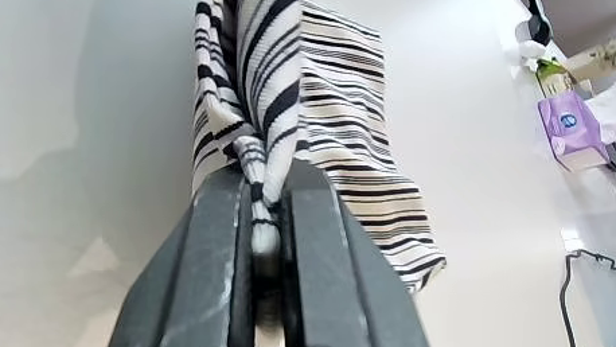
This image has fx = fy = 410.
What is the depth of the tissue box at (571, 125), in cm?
72.9
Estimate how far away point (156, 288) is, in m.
0.061
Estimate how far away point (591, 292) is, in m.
0.542
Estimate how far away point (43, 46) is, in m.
0.185
